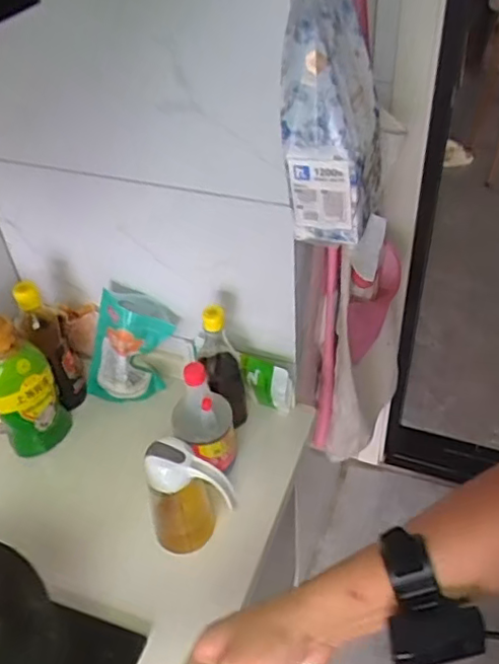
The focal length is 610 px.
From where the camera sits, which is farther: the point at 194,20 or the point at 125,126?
the point at 125,126

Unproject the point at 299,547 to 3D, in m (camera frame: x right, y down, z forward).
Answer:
(0.146, 0.622, 1.792)

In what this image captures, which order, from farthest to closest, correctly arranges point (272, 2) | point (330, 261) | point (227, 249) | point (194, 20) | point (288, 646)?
1. point (330, 261)
2. point (227, 249)
3. point (194, 20)
4. point (272, 2)
5. point (288, 646)

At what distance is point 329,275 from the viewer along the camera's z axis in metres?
1.064

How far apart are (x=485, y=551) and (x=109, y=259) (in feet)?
2.502

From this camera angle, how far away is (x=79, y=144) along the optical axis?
87.4 centimetres

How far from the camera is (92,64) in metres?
0.813

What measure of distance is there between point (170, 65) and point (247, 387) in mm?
525

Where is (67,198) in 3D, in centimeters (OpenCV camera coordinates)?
(-28.7, -21.2, 96.9)

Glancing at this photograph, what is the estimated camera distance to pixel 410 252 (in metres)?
1.338

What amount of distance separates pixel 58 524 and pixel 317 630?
0.624 metres

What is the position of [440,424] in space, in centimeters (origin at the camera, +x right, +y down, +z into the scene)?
(64.8, 31.2, 205.8)

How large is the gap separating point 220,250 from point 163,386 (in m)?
0.309

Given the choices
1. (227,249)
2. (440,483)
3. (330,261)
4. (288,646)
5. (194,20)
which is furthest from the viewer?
(440,483)

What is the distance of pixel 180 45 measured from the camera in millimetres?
791

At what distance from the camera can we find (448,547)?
47.7 cm

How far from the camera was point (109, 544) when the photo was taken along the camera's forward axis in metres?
0.972

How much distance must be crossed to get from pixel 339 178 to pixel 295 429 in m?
0.469

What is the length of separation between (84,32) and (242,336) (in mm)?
511

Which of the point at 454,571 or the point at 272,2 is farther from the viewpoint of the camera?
the point at 272,2

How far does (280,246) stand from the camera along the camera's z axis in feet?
2.899

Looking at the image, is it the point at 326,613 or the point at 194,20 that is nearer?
the point at 326,613

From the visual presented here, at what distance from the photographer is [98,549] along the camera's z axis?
38.19 inches
